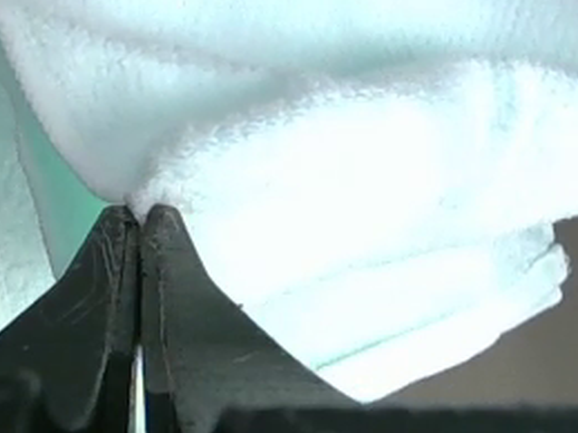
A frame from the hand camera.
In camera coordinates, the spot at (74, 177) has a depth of 0.167 meters.
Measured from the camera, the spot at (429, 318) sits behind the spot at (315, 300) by 0.043 meters.
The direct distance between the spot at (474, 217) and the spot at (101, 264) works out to 0.147 meters.
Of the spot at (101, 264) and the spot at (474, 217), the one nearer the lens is the spot at (101, 264).
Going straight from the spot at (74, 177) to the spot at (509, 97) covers 0.126 meters.
